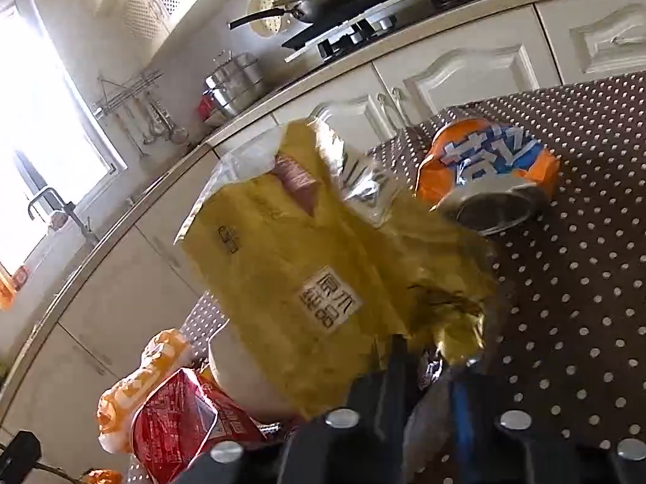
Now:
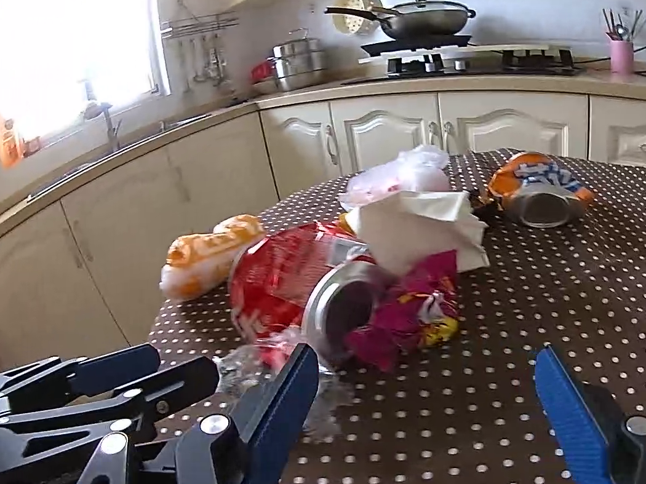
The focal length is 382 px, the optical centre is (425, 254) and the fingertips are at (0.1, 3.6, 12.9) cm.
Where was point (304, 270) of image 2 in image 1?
[191, 433]
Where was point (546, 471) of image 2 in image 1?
out of view
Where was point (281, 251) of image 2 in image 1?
[164, 415]
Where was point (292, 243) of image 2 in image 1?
[170, 402]
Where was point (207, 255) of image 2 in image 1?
[131, 406]
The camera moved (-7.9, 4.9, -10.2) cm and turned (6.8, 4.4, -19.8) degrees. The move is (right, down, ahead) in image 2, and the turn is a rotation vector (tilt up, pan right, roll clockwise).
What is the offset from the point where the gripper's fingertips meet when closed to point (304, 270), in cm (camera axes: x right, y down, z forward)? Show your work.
In image 1: (191, 433)
Lens distortion: too large to triangulate
Depth by eye ≈ 23.1 cm
Right of the camera ≈ -7.6 cm
Down from the camera ≈ 1.0 cm
Offset = (right, down, depth) − fingertips = (-7.6, 1.0, 23.1) − (0.1, 3.6, 12.9) = (-7.7, -2.6, 10.2) cm
Between the fingers? no
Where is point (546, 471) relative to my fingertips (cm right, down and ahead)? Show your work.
In image 1: out of view, so can't triangulate
Depth by eye ≈ 13.6 cm
Right of the camera ≈ 5.1 cm
Down from the camera ≈ 9.2 cm
Offset = (right, down, depth) − fingertips = (5.1, 9.2, 13.6) − (0.1, 3.6, 12.9) = (5.0, 5.6, 0.7) cm
Between the fingers? no
